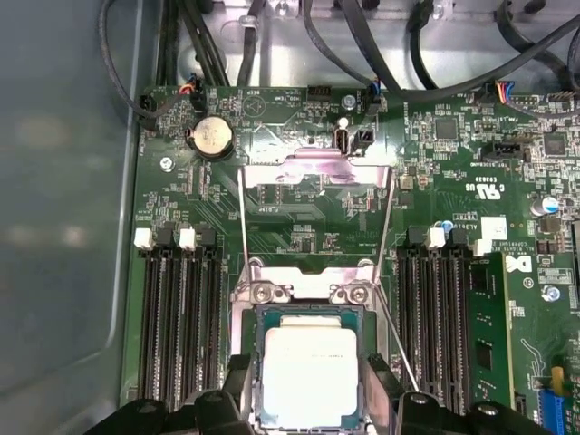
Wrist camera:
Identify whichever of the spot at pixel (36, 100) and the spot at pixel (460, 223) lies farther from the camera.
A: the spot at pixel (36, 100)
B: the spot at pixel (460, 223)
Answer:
B
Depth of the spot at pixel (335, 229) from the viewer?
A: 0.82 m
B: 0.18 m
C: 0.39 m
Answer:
B
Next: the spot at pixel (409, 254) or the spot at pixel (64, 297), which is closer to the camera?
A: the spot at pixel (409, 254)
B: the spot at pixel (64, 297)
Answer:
B
